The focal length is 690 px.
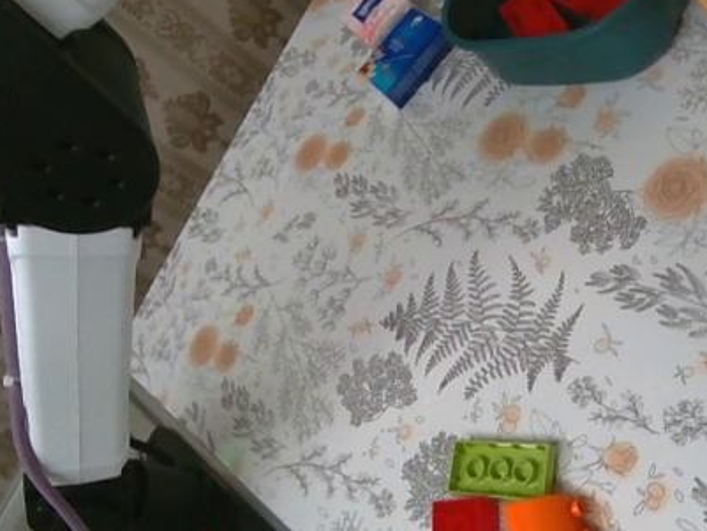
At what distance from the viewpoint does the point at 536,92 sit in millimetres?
498

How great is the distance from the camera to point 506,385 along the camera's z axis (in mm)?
411

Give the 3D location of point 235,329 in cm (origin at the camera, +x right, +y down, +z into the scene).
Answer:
(-10.3, 5.7, 62.5)

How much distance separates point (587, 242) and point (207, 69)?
21.13 inches

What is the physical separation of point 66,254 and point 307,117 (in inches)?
14.90

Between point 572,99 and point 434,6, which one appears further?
point 434,6

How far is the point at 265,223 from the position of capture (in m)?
0.66

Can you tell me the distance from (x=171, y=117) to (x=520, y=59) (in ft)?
1.51

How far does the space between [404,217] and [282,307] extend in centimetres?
13.4

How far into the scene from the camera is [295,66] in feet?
2.45

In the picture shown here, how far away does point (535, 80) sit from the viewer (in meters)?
0.48

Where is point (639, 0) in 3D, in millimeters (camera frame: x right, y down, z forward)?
(162, -151, 385)

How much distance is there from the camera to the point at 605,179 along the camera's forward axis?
1.397ft

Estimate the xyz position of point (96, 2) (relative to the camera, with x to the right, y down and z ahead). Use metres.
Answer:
(-0.094, -0.096, 0.273)

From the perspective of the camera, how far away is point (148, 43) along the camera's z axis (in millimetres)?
764

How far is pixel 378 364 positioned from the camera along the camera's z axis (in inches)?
19.33

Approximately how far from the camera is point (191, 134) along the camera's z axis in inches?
32.10

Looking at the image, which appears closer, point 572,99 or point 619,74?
point 619,74

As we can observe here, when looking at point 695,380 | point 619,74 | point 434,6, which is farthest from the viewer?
point 434,6

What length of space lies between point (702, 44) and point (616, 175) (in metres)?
0.10

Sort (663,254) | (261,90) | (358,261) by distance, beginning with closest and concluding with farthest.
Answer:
(663,254) < (358,261) < (261,90)

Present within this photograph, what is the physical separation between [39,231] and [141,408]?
0.37 m
